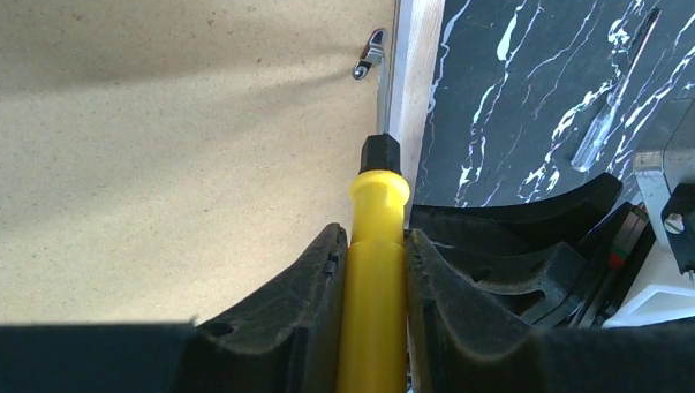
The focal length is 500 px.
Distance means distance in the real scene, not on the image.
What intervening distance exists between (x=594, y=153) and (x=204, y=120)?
0.321 meters

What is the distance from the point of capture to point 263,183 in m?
0.215

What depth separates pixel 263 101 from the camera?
7.28 inches

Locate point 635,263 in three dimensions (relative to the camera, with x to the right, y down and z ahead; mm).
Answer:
(105, 24, 175)

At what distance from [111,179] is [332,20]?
0.309ft

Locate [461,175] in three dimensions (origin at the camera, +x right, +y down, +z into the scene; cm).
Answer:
(7.5, -1.4, 32.2)

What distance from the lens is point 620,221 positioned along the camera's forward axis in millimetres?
188

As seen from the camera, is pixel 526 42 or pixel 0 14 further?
pixel 526 42

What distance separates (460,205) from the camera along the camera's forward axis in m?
0.349

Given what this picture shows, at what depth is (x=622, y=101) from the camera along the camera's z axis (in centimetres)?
37.2

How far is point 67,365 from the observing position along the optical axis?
0.034 metres

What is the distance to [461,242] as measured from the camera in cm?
26.0

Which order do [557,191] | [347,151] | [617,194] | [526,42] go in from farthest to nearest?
[557,191] > [526,42] > [347,151] > [617,194]

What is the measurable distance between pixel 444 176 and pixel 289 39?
0.165 m

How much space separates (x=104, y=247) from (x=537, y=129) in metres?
0.268

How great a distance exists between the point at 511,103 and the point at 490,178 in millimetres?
69

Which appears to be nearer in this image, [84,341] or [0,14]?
[84,341]

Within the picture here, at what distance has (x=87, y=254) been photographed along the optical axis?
19.3cm

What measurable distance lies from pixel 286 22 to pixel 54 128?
78 millimetres

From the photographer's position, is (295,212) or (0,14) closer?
(0,14)

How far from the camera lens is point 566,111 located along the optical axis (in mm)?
334

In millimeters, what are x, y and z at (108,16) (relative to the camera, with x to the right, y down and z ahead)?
(-65, -50, 139)

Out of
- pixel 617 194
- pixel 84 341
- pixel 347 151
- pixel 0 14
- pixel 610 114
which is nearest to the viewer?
pixel 84 341
